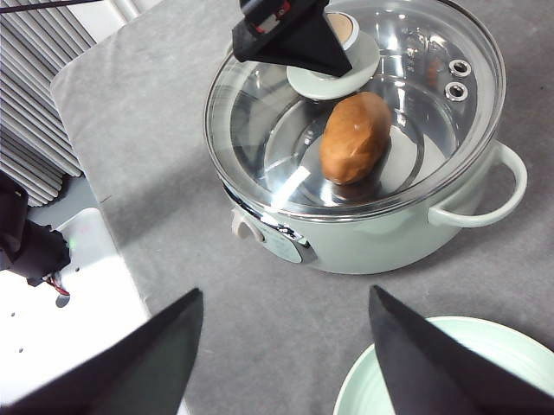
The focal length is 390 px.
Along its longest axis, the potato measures 9 centimetres.
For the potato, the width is 6 centimetres.
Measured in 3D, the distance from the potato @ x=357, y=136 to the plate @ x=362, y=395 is 22 centimetres.
